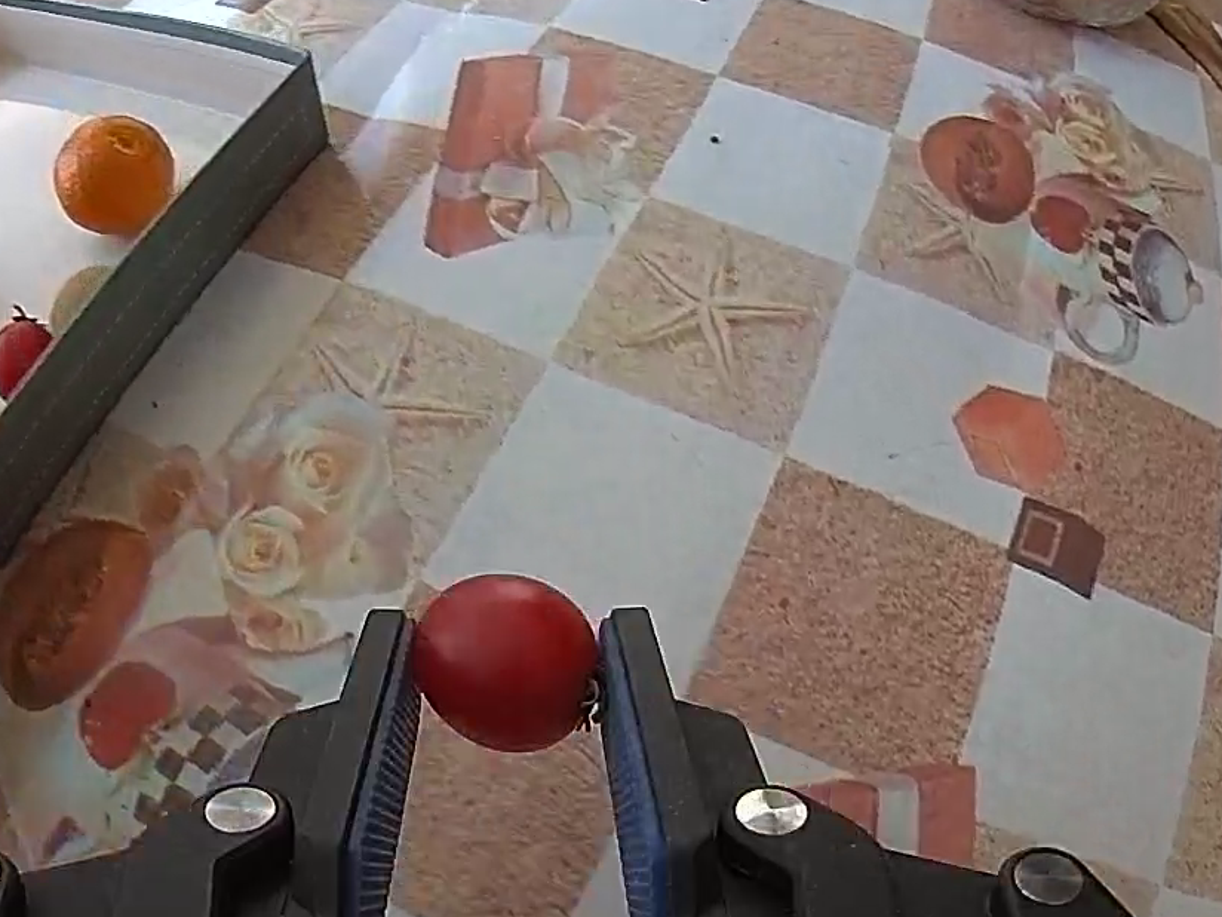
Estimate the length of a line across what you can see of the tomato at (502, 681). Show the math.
Actual span: about 2.3 cm
Edges: (495, 752), (514, 576)
Span in pixels = sqrt((514 - 495)^2 + (752 - 576)^2) = 177 px
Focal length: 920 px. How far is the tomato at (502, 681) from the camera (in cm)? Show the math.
Distance from the camera = focal length * actual span / span in pixels = 920 * 2.3 / 177 = 12.0 cm
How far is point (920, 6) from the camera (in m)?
0.315
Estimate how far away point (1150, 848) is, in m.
0.151
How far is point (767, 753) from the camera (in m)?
0.176
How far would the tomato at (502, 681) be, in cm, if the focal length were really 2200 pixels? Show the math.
Distance from the camera = focal length * actual span / span in pixels = 2200 * 2.3 / 177 = 28.6 cm
